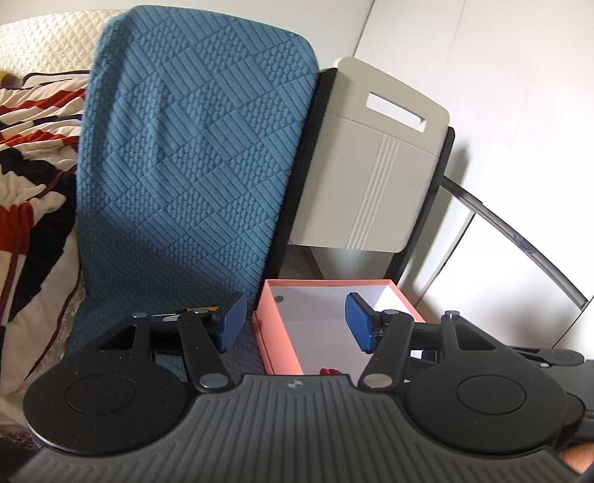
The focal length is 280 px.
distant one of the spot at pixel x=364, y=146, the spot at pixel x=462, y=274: The spot at pixel x=462, y=274.
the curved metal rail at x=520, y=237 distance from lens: 46.8 centimetres.
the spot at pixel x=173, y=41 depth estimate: 30.1 centimetres.
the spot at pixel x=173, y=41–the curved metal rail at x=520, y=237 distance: 72.4 centimetres.
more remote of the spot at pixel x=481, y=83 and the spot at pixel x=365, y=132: The spot at pixel x=481, y=83.
